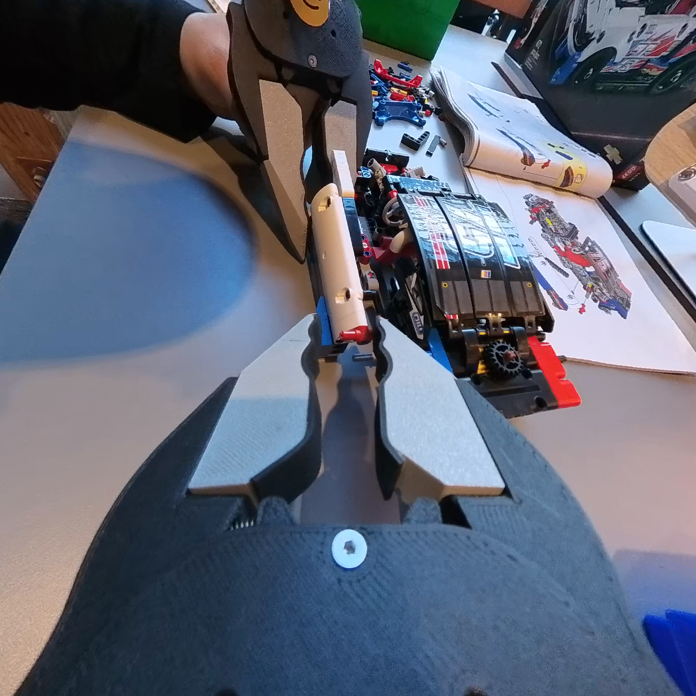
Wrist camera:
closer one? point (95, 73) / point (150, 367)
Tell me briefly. Point (150, 367).
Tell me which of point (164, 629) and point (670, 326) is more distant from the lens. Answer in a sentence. Point (670, 326), it's more distant.
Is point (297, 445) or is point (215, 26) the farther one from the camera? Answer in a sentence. I think point (215, 26).
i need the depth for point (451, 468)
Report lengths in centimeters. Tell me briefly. 6.8 cm.
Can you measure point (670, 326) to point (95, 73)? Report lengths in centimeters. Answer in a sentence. It comes to 54.2 cm.
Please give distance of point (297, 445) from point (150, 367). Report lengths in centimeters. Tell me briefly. Close to 13.0 cm.
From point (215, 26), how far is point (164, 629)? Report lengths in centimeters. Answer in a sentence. My estimate is 30.8 cm.
